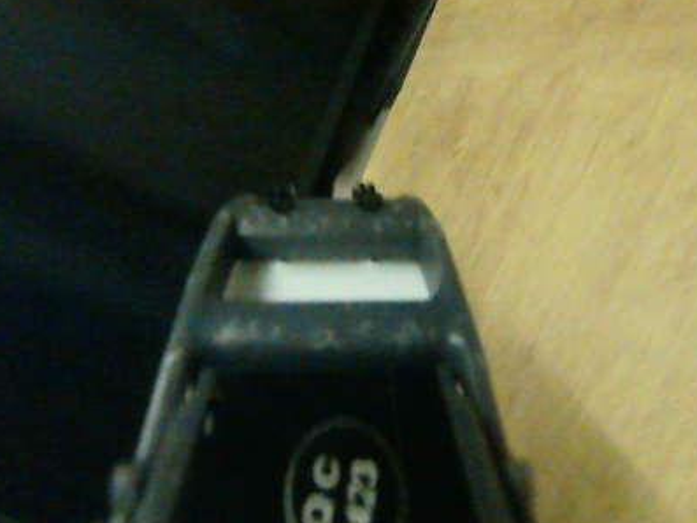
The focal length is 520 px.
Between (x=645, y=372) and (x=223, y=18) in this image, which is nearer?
(x=645, y=372)

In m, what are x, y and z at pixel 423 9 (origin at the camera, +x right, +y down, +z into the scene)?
(0.086, -0.285, 0.516)

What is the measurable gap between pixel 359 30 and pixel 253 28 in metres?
0.12

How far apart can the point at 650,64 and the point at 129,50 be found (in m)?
0.44

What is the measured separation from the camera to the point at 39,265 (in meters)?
0.46

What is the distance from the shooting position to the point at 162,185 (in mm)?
479

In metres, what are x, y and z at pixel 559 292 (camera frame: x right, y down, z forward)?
(0.095, 0.014, 0.236)

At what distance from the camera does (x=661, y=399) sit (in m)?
0.18

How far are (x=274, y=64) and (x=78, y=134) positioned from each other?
20.9 cm

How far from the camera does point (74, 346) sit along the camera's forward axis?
484 millimetres

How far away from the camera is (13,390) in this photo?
47.2 cm

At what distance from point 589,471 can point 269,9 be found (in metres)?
0.47

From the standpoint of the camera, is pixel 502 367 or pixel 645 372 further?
pixel 502 367

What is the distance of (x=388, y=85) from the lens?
53.7 cm

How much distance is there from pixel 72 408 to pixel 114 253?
0.15 m

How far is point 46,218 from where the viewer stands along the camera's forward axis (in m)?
0.45

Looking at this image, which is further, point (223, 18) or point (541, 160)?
point (223, 18)

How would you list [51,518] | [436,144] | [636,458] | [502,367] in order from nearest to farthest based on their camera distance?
[636,458] → [502,367] → [436,144] → [51,518]

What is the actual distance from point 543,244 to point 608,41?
11.6cm

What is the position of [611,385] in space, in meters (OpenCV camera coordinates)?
(0.097, 0.045, 0.199)

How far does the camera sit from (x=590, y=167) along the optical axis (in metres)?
0.24

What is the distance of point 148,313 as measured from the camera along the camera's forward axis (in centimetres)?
50.2

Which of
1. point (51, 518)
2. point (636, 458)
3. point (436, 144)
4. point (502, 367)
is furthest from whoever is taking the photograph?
point (51, 518)
